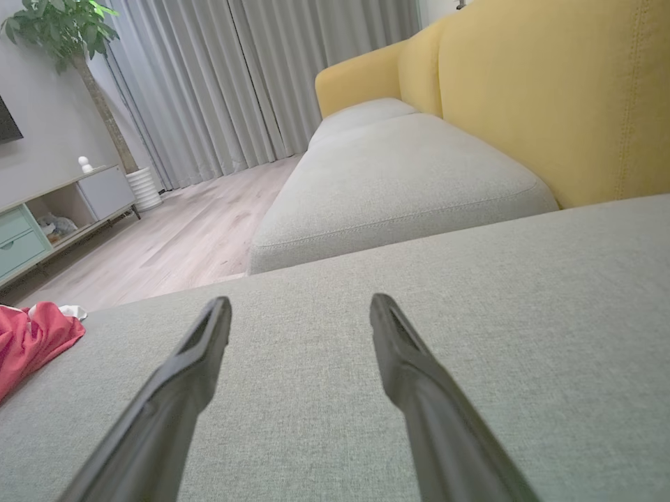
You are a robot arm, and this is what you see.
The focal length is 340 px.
Measured in 3D, the distance from the spot at <392, 83> to the spot at <3, 224> is 2.66 m.
From where the picture was taken, the spot at <645, 415> is about 0.18 m away.
Along the camera's viewing axis, the spot at <247, 24> is 3.25 m out.
